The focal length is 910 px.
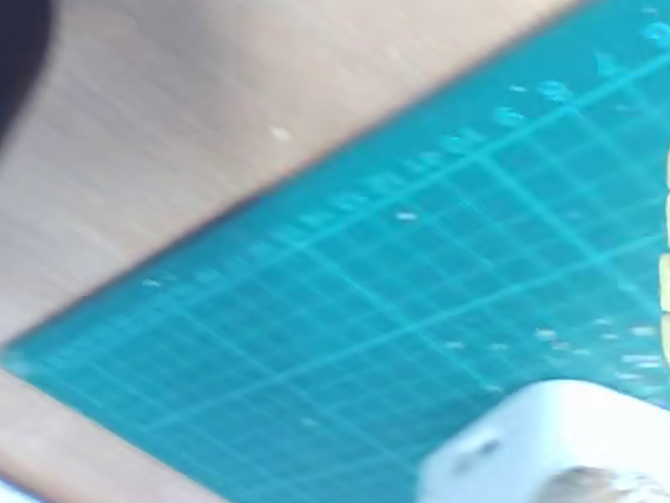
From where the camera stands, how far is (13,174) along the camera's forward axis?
33.1 centimetres

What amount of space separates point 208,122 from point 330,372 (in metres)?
0.138

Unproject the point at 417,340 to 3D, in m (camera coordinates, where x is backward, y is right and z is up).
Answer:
(-0.365, 0.031, -0.033)

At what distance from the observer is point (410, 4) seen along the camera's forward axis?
0.836 ft

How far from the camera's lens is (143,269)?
14.24 inches

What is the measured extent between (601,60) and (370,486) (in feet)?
0.875

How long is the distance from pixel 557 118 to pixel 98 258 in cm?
18.1

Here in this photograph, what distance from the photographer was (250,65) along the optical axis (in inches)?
10.89

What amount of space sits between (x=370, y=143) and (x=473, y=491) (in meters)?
0.162

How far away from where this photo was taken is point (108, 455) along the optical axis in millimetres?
502

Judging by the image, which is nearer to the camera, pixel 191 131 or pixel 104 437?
pixel 191 131

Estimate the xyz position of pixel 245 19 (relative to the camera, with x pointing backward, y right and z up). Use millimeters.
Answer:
(-265, -25, 66)

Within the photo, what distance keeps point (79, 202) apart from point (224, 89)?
87 mm

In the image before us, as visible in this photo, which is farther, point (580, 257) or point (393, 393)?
point (393, 393)

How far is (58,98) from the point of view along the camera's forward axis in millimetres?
298

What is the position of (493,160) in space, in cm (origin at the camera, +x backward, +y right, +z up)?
(-28.9, 4.6, 2.7)

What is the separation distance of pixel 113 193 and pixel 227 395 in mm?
131

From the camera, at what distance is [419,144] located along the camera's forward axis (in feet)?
0.949

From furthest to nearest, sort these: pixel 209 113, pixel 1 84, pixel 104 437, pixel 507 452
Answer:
pixel 104 437 > pixel 507 452 > pixel 209 113 > pixel 1 84

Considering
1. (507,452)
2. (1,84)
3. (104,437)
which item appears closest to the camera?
(1,84)

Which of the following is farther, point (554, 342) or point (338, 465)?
point (338, 465)

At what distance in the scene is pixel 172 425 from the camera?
456 mm

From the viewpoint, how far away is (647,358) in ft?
1.147
